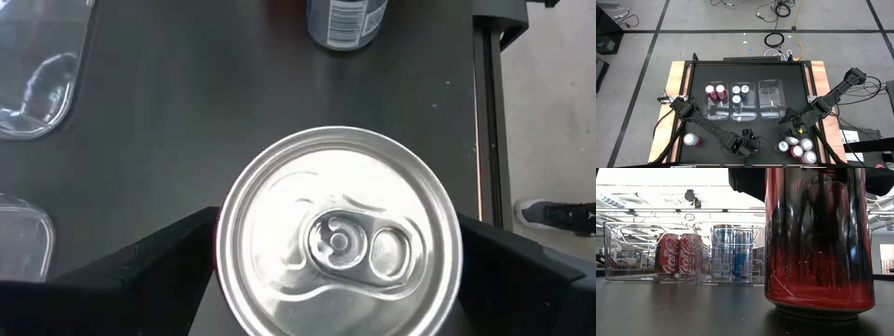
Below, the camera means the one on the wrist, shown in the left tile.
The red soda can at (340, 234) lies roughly 4.6cm from the fingertips.
